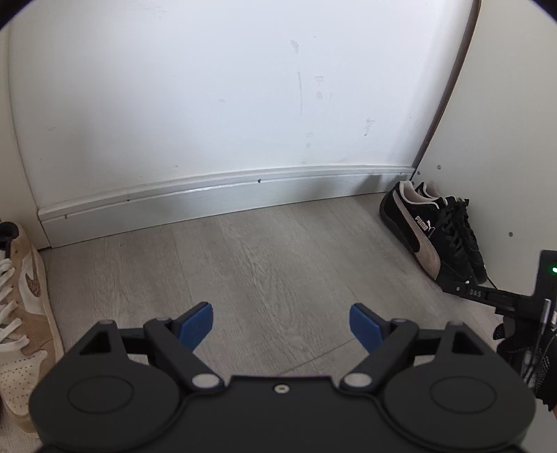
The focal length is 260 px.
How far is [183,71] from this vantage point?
0.208 metres

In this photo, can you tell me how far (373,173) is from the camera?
0.448 metres

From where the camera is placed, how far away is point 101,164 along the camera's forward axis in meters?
0.226

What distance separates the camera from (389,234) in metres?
0.387

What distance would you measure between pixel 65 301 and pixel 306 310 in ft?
0.862

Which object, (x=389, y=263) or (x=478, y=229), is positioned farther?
(x=478, y=229)

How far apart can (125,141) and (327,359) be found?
0.308 meters

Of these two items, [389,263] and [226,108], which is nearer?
[226,108]

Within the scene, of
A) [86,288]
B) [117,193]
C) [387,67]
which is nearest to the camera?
[86,288]

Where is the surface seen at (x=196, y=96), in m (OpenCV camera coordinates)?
(-0.094, -0.156, 0.235)

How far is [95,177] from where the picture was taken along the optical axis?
23.1cm

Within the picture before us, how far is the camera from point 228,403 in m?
0.051

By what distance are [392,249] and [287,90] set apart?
26.7cm

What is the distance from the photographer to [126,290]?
231 mm

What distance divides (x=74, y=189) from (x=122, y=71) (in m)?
0.142

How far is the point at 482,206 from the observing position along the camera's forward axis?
38.0cm

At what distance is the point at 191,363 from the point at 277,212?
30.7cm

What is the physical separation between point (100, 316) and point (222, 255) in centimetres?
15.5

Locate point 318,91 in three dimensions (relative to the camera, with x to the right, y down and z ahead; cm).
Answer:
(4.5, -19.7, 29.8)

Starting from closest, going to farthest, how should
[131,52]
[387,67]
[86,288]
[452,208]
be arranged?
[131,52] → [86,288] → [387,67] → [452,208]

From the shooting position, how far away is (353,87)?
31.3 centimetres

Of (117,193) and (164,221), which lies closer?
(117,193)

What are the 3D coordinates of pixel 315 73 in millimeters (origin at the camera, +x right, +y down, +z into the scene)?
(40, -213, 276)
